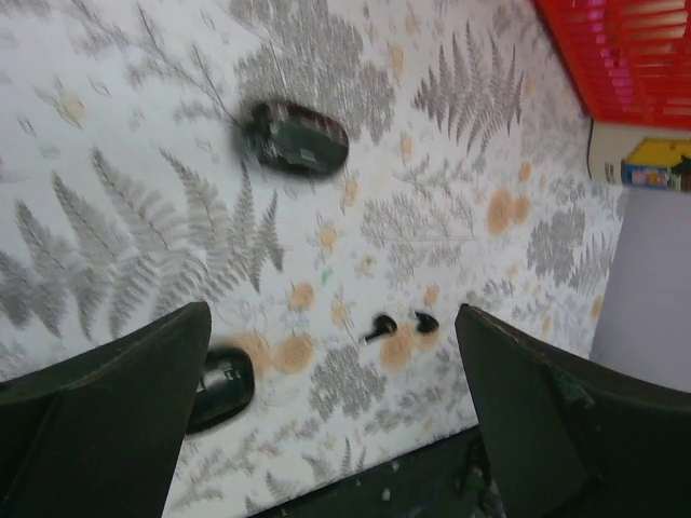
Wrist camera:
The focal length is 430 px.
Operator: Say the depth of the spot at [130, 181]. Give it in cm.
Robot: Roughly 19.9 centimeters from the viewpoint.
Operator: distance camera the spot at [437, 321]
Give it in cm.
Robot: Somewhere near 38.5 centimeters.
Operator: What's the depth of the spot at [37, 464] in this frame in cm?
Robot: The spot at [37, 464] sits about 6.5 centimeters away.
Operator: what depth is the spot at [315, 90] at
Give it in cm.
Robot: Approximately 25.4 centimeters.
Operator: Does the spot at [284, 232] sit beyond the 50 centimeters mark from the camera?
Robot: no
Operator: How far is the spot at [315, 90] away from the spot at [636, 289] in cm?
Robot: Around 66.5 centimeters, point to point.
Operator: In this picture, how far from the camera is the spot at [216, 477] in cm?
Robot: Roughly 26.5 centimeters from the viewpoint.
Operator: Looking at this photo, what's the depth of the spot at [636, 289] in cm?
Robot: I'd estimate 67.3 centimeters.
